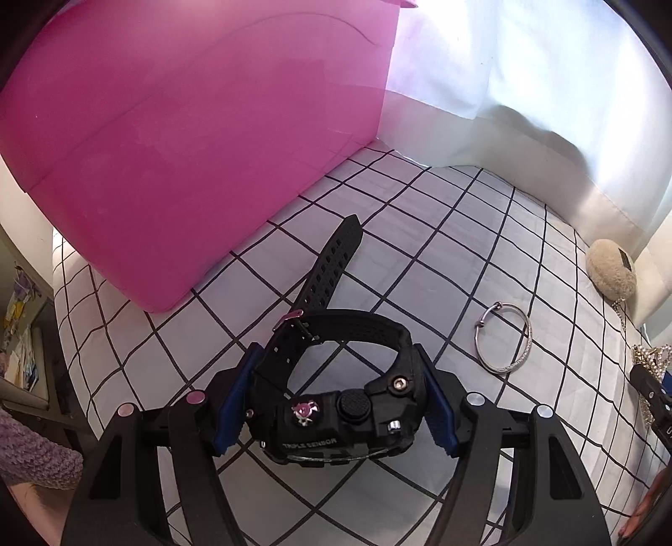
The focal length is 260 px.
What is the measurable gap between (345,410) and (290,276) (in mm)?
108

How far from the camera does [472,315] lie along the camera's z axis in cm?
14.5

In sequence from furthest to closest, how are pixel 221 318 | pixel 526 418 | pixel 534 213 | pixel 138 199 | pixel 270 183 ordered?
pixel 534 213, pixel 270 183, pixel 221 318, pixel 138 199, pixel 526 418

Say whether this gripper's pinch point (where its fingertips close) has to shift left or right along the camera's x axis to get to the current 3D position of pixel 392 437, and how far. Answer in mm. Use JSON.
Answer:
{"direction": "right", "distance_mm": 17}

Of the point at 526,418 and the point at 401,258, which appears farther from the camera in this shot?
the point at 401,258

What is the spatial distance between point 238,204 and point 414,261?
0.398 feet

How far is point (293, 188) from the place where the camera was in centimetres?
19.2

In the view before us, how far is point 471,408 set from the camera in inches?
2.53

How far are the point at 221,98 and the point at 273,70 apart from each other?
1.38 inches

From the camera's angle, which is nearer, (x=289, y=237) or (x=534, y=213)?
(x=289, y=237)

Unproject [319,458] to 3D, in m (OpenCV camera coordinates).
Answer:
(-0.005, 0.059, 0.072)

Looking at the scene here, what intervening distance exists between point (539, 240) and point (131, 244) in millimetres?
304

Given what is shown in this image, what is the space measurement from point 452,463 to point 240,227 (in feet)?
0.630

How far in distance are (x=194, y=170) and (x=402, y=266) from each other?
0.450 ft

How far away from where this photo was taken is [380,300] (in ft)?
0.497

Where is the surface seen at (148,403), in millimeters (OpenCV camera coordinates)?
(-110, 71, 108)

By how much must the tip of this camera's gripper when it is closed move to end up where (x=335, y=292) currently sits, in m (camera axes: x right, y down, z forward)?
(0.000, -0.028, 0.024)

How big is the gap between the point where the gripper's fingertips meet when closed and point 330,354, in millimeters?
5

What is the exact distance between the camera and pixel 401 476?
0.095 meters

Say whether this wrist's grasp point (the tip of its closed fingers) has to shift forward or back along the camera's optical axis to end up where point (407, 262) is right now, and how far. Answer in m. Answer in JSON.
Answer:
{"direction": "forward", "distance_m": 0.038}

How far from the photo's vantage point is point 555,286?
15.6 cm

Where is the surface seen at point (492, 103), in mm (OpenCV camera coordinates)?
(169, -193, 192)

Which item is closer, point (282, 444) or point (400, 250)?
point (282, 444)

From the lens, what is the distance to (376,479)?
0.311 feet

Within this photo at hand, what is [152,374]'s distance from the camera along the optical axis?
0.119 m

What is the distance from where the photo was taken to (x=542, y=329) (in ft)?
0.445

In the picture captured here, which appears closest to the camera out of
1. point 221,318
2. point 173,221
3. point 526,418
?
point 526,418
